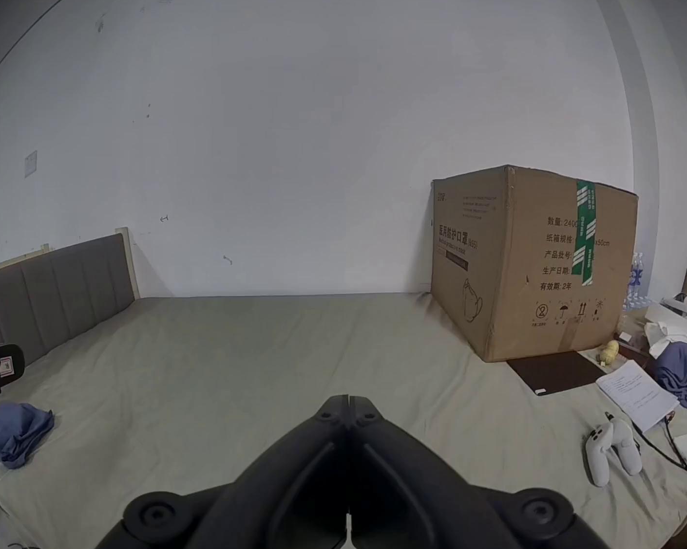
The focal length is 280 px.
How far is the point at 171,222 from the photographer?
1.152 meters

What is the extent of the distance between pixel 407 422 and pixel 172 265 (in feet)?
4.133

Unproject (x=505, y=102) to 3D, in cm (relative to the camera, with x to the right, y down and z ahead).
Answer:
(73.8, -79.9, 98.0)

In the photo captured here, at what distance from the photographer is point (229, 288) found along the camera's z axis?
4.044ft

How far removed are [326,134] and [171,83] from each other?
0.842m

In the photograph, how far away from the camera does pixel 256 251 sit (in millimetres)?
1192

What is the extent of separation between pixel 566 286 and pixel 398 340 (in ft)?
1.629

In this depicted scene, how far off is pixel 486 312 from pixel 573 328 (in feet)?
0.964

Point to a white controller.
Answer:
[599, 456]

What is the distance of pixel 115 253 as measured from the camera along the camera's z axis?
1.052 m

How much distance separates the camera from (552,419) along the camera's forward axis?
1.314ft

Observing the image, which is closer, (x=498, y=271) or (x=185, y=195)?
(x=498, y=271)

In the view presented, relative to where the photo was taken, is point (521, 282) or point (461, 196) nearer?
point (521, 282)

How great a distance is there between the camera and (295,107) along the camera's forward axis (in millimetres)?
1029

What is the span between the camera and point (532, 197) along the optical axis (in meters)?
0.529

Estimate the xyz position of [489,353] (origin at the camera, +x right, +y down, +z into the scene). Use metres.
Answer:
(0.379, 0.203, 0.638)

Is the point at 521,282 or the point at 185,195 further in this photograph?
the point at 185,195

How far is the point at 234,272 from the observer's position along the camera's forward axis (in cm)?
121.5
